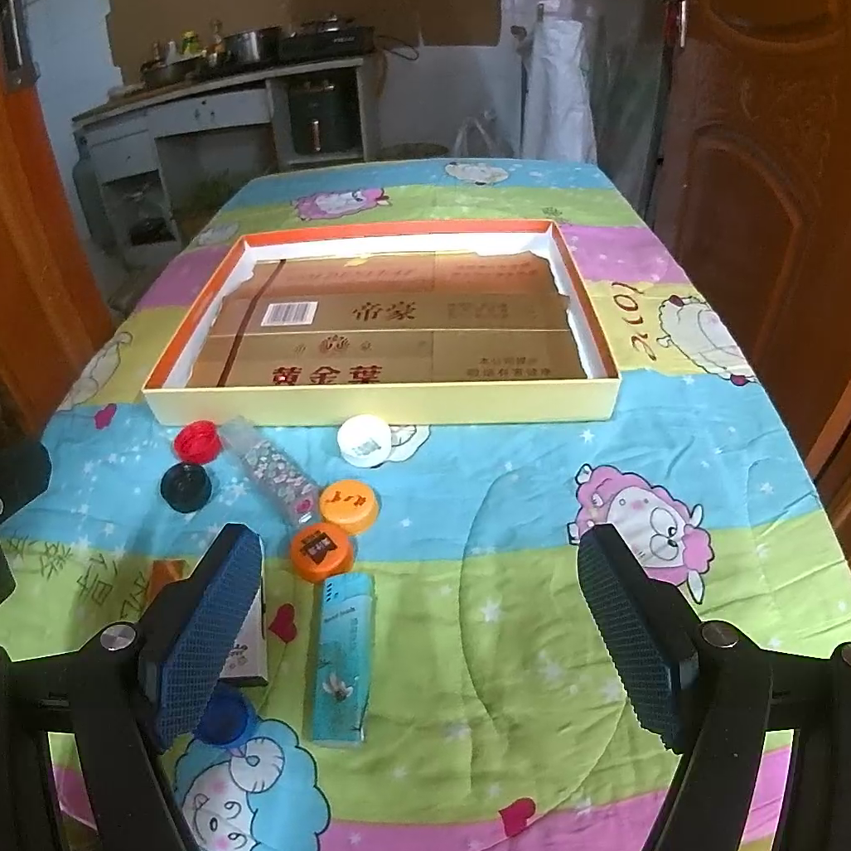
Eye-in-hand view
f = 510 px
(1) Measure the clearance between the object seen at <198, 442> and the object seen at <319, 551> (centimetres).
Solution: 9
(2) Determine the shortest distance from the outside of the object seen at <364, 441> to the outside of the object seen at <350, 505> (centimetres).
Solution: 2
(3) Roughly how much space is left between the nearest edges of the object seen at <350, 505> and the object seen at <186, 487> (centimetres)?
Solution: 7
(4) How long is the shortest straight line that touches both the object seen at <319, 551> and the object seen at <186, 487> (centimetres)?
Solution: 7
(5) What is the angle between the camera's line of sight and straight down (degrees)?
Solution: 44
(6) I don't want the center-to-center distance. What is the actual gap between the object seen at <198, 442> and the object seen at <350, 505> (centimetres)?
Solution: 8
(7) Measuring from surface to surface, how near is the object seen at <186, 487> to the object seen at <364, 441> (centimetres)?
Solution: 8
